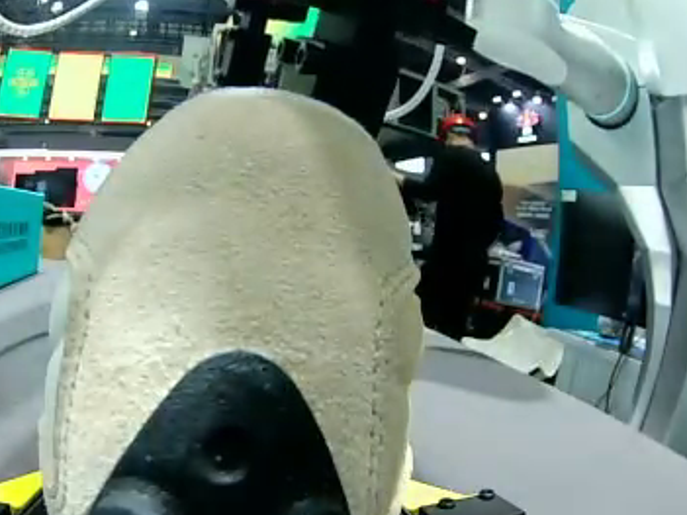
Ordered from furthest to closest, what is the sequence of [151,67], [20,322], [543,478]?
[151,67]
[20,322]
[543,478]

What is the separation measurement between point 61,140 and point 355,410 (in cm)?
585.0

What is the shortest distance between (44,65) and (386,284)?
6147mm

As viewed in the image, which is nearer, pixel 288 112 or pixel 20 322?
pixel 288 112

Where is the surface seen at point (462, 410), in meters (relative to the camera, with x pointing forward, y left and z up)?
(0.279, -0.091, -0.104)

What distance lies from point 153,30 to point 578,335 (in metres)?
5.668

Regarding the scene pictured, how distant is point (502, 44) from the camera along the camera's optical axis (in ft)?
1.442

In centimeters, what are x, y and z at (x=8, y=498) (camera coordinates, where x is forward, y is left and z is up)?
(5.3, 6.7, -4.9)

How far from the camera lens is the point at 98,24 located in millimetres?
4293

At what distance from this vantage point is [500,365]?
0.444m

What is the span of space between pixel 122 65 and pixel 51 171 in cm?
168.9

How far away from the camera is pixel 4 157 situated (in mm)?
4026

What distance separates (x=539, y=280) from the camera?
4412 mm

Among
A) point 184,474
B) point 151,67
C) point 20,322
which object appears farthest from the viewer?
point 151,67

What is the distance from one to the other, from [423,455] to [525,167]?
563.6 centimetres

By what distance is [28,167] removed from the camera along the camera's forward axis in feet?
13.764

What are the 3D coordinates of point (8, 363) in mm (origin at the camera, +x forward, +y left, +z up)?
(198, 215, -63)

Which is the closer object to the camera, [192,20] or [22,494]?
[22,494]

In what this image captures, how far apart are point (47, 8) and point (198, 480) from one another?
6.499 meters

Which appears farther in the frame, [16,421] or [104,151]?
[104,151]

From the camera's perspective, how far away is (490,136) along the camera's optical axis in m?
5.632

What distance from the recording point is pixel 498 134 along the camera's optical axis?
551.2cm

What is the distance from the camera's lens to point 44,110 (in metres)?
4.145
